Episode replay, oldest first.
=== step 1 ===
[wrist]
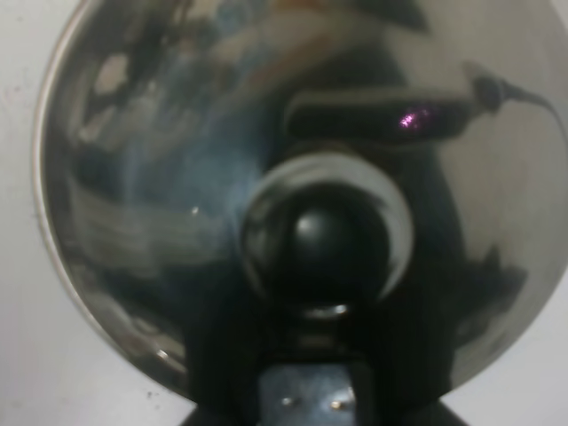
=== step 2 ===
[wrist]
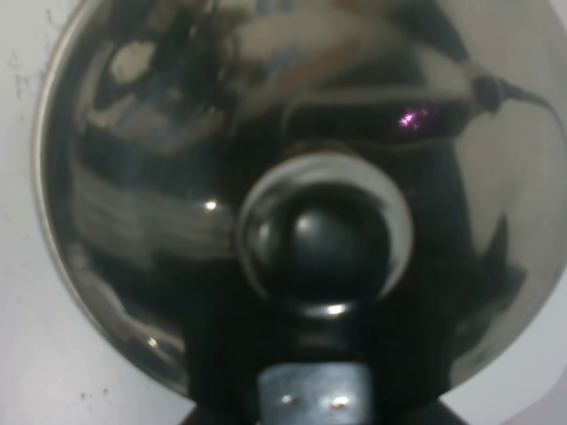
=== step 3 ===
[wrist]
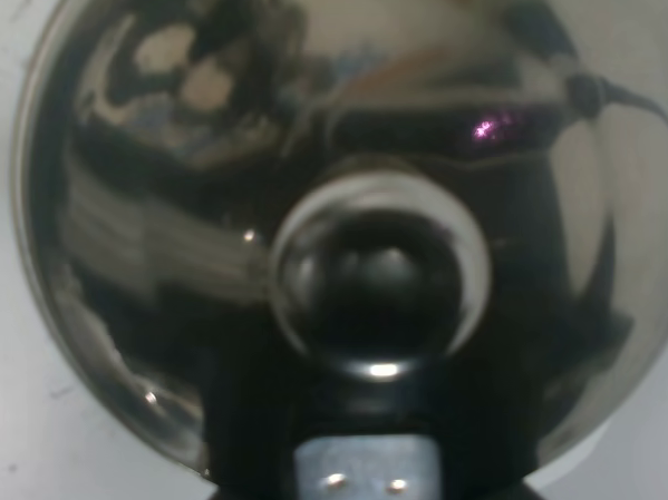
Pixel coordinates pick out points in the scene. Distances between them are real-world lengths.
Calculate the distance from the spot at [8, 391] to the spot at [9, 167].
I get 91 mm.
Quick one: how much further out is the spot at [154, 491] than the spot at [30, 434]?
My estimate is 71 mm.
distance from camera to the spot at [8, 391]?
I'd estimate 230 mm.
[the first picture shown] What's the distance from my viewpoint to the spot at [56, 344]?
It's 235 mm away.
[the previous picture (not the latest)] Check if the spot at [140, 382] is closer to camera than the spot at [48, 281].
no
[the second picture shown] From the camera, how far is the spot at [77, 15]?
It's roughly 167 mm from the lens.
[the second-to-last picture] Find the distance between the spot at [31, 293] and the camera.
221 mm.
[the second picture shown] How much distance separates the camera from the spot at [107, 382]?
Roughly 277 mm from the viewpoint.
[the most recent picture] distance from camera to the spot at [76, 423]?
It's about 260 mm away.
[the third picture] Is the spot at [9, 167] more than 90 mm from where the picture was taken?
yes
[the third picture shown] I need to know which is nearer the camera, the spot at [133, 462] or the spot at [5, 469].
Should be the spot at [5, 469].
